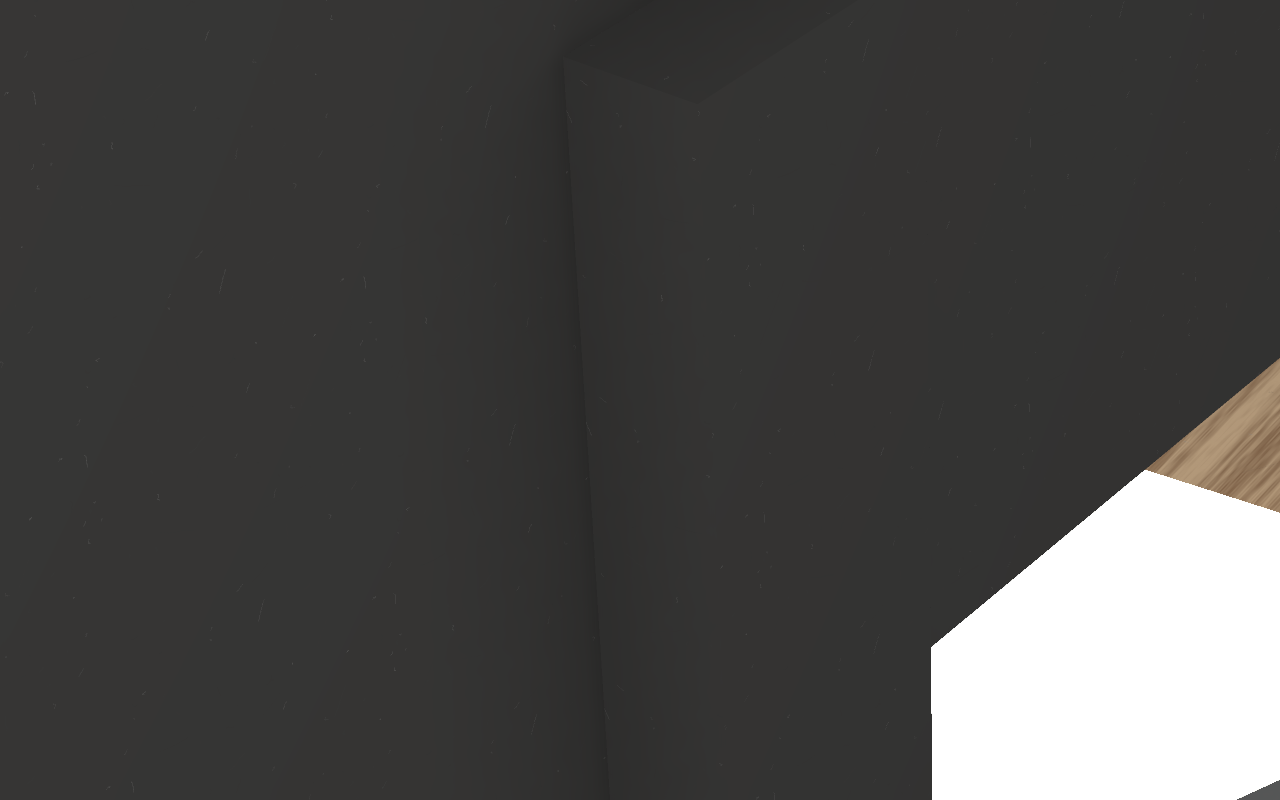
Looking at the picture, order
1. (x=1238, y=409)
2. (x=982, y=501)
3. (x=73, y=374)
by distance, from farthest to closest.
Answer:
(x=1238, y=409)
(x=982, y=501)
(x=73, y=374)

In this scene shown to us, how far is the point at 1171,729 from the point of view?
3.021 ft

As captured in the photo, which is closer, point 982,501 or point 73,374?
point 73,374

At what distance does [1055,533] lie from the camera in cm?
77.8

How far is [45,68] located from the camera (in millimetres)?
524

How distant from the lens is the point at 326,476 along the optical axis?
23.51 inches

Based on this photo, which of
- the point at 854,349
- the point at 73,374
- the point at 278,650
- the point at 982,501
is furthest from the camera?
the point at 982,501

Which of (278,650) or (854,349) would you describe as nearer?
(278,650)

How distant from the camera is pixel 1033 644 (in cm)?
94.9

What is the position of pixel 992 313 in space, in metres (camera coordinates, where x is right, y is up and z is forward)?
(0.062, 0.015, 0.733)

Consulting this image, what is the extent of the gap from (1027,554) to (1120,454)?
0.031 metres

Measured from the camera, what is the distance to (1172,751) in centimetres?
91.4

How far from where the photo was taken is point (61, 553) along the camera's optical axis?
1.827ft

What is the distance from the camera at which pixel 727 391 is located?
24.55 inches

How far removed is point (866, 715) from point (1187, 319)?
141 millimetres

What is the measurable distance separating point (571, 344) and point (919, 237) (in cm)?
6.0

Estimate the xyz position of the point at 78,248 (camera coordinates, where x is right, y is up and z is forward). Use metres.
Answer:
(-0.073, 0.020, 0.540)

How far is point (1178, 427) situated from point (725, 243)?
0.709 feet

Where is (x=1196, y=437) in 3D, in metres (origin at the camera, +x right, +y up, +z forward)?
(0.327, -0.022, 2.452)

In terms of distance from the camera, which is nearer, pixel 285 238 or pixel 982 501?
pixel 285 238

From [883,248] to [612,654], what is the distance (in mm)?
79

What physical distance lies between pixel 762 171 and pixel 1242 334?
0.225m

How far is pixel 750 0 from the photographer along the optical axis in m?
0.619
